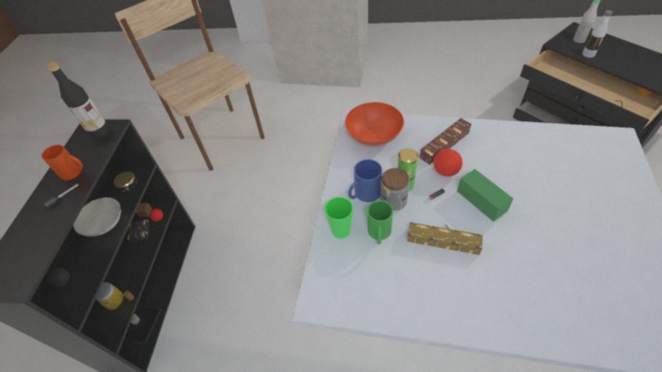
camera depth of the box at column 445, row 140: 1.223 m
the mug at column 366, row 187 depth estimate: 1.097 m
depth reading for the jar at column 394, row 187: 1.044 m
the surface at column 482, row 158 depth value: 1.222 m
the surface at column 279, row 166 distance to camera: 2.395 m
